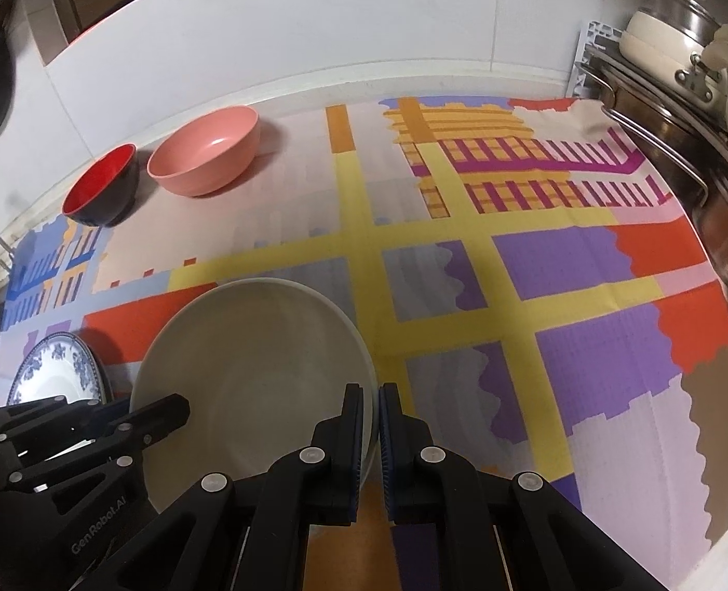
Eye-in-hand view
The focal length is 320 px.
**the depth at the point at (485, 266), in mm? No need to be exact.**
218

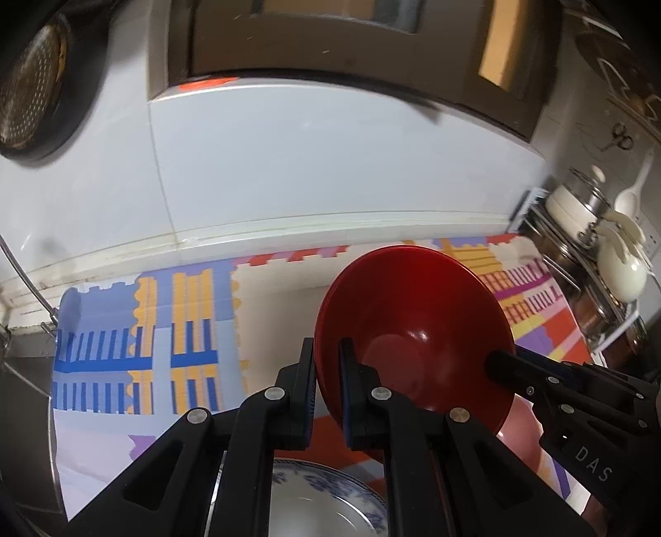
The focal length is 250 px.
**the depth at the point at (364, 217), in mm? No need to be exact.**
388

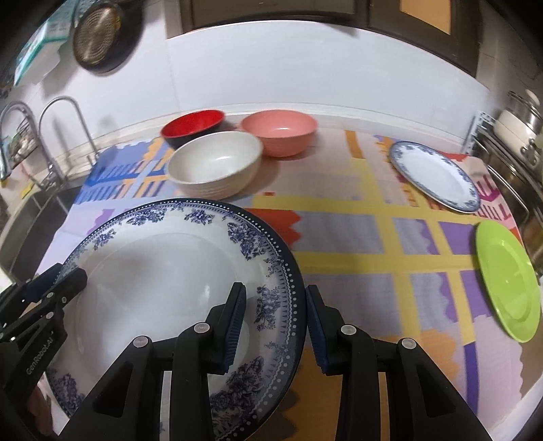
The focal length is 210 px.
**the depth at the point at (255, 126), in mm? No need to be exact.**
339

